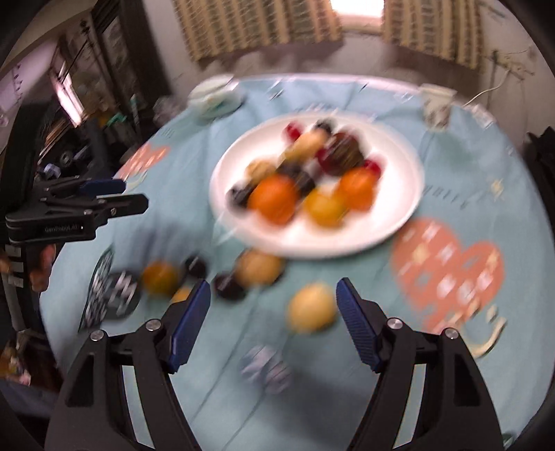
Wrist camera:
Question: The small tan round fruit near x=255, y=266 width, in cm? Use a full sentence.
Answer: The span of the small tan round fruit near x=255, y=266 from edge to edge is 4 centimetres.

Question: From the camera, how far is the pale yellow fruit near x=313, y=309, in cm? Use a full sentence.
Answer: Measured from the camera, the pale yellow fruit near x=313, y=309 is 15 centimetres away.

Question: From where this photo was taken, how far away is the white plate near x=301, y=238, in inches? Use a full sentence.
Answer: From where the picture was taken, the white plate near x=301, y=238 is about 8 inches away.

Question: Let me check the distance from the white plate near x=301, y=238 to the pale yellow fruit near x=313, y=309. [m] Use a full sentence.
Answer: The segment joining the white plate near x=301, y=238 and the pale yellow fruit near x=313, y=309 has a length of 0.08 metres.

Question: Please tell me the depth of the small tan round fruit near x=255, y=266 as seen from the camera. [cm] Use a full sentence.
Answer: Along the camera's viewing axis, the small tan round fruit near x=255, y=266 is 17 centimetres out.

